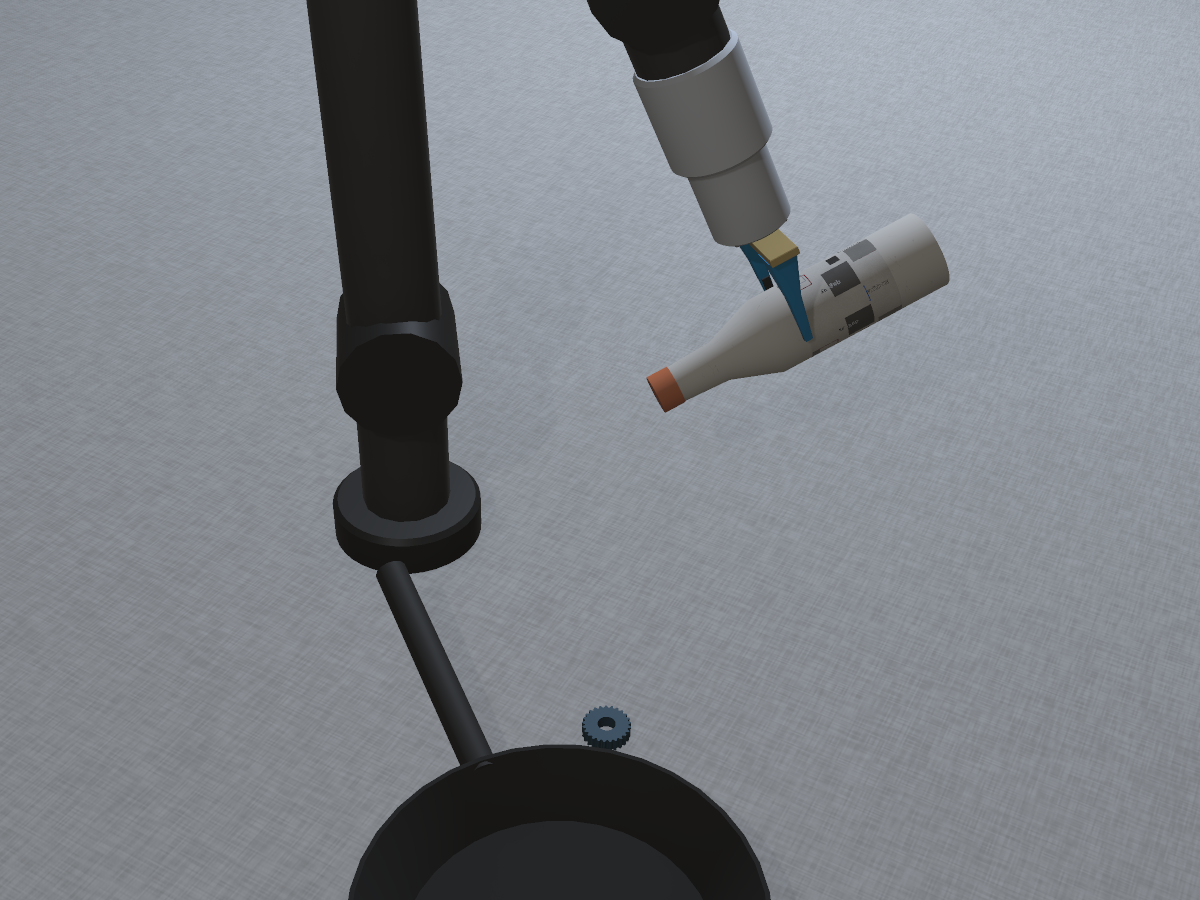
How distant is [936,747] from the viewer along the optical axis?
0.973 meters

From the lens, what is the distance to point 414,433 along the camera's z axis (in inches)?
40.45

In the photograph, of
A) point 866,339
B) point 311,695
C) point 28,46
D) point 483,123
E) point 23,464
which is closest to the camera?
point 311,695

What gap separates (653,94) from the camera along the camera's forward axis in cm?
94.1

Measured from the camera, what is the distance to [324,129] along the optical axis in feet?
3.029

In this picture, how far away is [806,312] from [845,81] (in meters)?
0.958

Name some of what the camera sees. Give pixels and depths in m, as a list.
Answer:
- bottle (829, 307): 1.044 m

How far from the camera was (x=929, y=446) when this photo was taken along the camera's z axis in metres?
1.250

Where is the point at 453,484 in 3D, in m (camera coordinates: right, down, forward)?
(-0.115, 0.027, 1.131)

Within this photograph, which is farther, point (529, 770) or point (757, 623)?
point (757, 623)

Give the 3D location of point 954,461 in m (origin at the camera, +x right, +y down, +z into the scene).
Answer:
(0.304, 0.010, 1.234)

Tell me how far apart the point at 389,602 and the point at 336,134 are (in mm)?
312

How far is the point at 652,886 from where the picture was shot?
87.2cm

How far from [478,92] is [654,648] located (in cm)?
101.5

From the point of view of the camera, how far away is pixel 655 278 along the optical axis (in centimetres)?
147.0

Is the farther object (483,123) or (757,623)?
(483,123)

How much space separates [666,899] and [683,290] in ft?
2.395

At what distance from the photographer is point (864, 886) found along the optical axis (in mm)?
881
